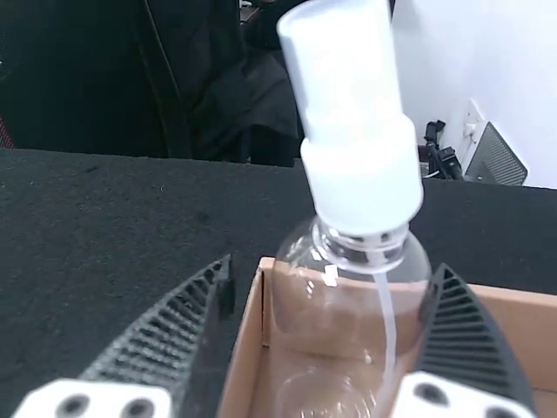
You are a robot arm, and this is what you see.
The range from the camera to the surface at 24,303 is 7.5 inches.
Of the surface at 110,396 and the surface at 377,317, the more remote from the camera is the surface at 377,317.
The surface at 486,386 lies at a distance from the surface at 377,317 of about 1.3 inches.
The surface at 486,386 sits 3.2 inches from the camera.
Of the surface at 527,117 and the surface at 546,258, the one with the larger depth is the surface at 527,117.
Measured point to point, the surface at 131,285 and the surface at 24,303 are 2.0 inches apart.
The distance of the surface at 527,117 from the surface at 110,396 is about 39.7 inches.
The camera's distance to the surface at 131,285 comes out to 7.8 inches.
